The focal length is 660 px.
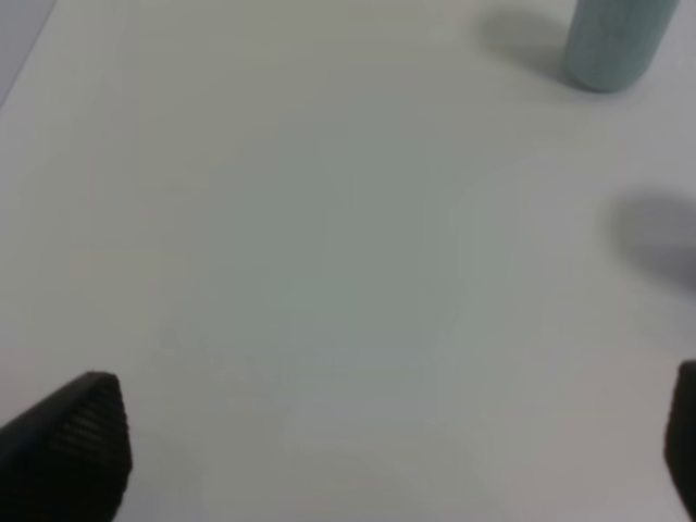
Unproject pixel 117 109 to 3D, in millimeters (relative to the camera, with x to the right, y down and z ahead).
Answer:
(-153, -99, 444)

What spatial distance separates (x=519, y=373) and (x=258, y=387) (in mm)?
130

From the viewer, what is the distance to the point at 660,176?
0.40 m

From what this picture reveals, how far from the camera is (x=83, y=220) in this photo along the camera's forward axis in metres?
0.39

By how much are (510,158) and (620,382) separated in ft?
0.50

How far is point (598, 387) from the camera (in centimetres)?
32.7

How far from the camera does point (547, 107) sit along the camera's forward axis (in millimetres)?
440

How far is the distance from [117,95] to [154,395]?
0.23m

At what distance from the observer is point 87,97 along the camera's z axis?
0.45 metres

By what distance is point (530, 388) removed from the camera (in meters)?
0.33

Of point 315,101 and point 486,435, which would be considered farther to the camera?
point 315,101

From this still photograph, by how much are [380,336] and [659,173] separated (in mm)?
204

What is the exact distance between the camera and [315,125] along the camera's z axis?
0.43 metres

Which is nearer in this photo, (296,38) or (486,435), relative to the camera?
(486,435)

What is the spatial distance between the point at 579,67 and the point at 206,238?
10.41 inches

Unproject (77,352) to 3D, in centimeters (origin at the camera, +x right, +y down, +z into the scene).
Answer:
(-13.8, 4.9, 34.1)

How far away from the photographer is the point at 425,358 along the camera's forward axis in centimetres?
33.7

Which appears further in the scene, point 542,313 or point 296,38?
point 296,38

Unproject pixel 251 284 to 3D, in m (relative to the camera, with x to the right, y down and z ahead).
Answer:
(-0.052, 0.015, 0.364)

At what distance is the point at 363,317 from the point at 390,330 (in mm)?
16

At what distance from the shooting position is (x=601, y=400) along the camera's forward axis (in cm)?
32.3
